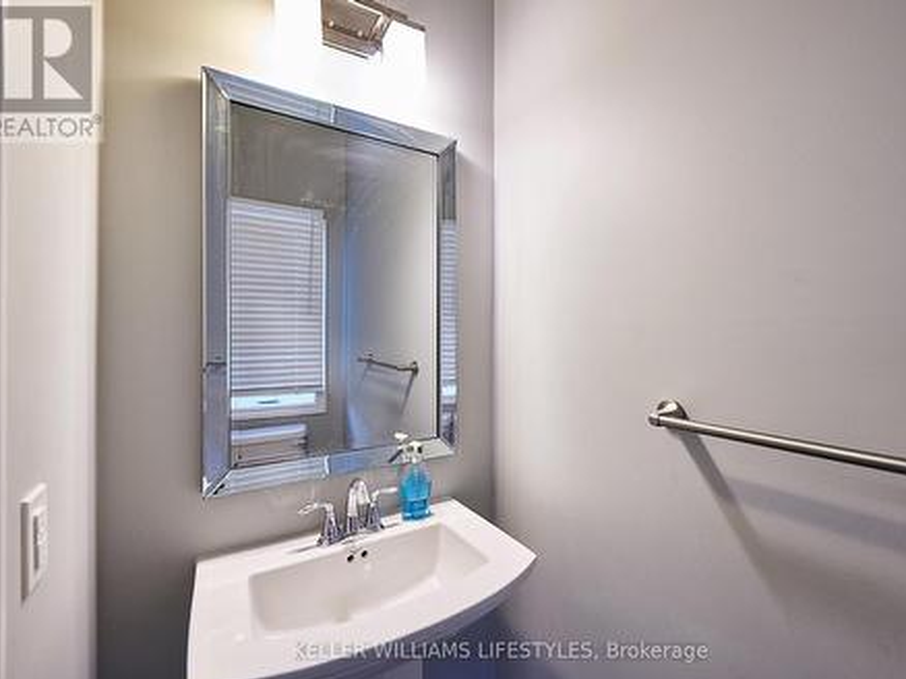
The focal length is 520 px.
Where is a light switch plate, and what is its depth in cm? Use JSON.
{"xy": [34, 537], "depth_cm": 61.9}
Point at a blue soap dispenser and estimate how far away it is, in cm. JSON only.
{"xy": [414, 481], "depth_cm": 113.4}
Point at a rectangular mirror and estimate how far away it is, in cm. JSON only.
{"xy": [323, 288], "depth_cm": 108.6}
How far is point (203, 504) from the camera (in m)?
0.954
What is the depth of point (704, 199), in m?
0.871
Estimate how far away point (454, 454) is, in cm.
125.0
